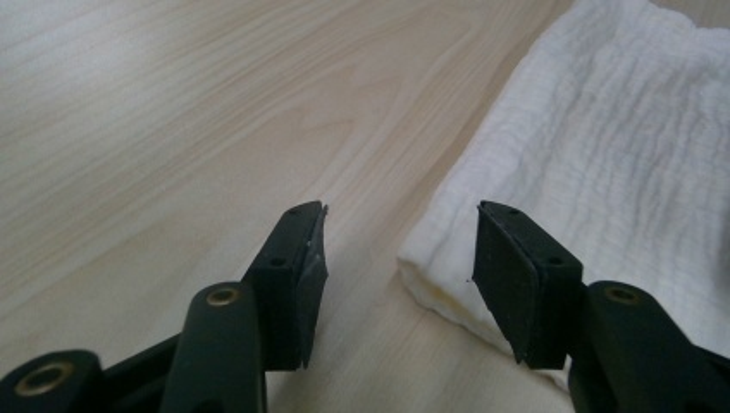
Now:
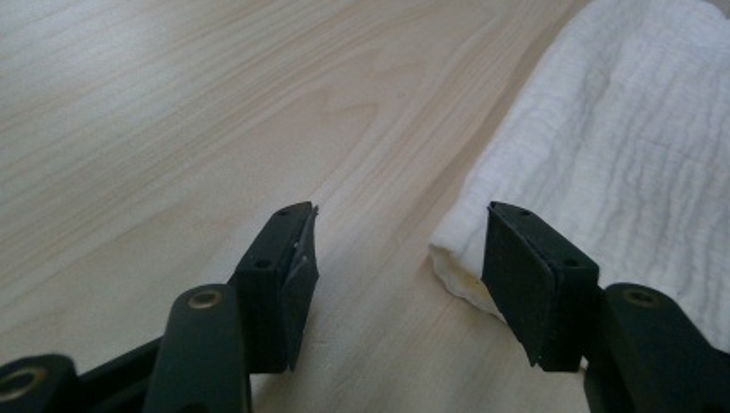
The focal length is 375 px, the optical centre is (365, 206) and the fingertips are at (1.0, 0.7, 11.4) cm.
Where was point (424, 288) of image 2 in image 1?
[395, 300]
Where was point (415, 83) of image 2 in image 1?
[391, 99]
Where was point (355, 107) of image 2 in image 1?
[330, 124]
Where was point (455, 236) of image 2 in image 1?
[421, 250]
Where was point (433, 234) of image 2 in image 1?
[400, 249]
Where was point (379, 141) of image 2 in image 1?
[354, 158]
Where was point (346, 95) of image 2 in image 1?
[322, 112]
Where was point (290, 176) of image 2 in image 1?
[265, 195]
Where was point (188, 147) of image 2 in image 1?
[166, 168]
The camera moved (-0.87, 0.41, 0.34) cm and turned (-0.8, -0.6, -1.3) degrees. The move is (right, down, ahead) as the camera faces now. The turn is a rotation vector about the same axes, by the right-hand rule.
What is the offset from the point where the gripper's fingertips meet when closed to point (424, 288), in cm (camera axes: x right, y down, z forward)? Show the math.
Same point in image 1: (395, 300)
Lens distortion: small
With the camera's turn undone = (395, 300) rotated by (0.8, 0.6, 1.3) degrees = (397, 295)
Disparity in x = 397 - 424 = -27 px
Pixels from centre = 397 - 365 = 32 px
Depth = (focal length * move right - pixels from centre * move ahead) / disparity = (375 * (-0.87) - 32 * 0.34) / (-27) = (-326.25 - 10.88) / (-27) = -337.13 / (-27) = 12.5 cm
Right of the camera = (x - centre x) * depth / focal length = (424 - 365) * 12.5 / 375 = 2.0 cm
Down from the camera = (y - centre y) * depth / focal length = (288 - 206) * 12.5 / 375 = 2.7 cm
From the fingertips = (right, down, depth) - fingertips = (2.0, 2.7, 12.5) - (1.0, 0.7, 11.4) = (1.0, 2.0, 1.1) cm
Would the fingertips close on that exact spot? no
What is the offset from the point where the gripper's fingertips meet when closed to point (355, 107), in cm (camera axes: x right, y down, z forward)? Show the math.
Same point in image 1: (330, 124)
Lens distortion: small
With the camera's turn undone = (330, 124) rotated by (0.8, 0.6, 1.3) degrees = (336, 118)
Disparity in x = 336 - 355 = -19 px
Pixels from centre = 336 - 365 = -29 px
Depth = (focal length * move right - pixels from centre * move ahead) / disparity = (375 * (-0.87) - (-29) * 0.34) / (-19) = (-326.25 - (-9.86)) / (-19) = -316.39 / (-19) = 16.7 cm
Right of the camera = (x - centre x) * depth / focal length = (355 - 365) * 16.7 / 375 = -0.4 cm
Down from the camera = (y - centre y) * depth / focal length = (107 - 206) * 16.7 / 375 = -4.4 cm
From the fingertips = (right, down, depth) - fingertips = (-0.4, -4.4, 16.7) - (1.0, 0.7, 11.4) = (-1.4, -5.1, 5.3) cm
Would the fingertips close on that exact spot? no
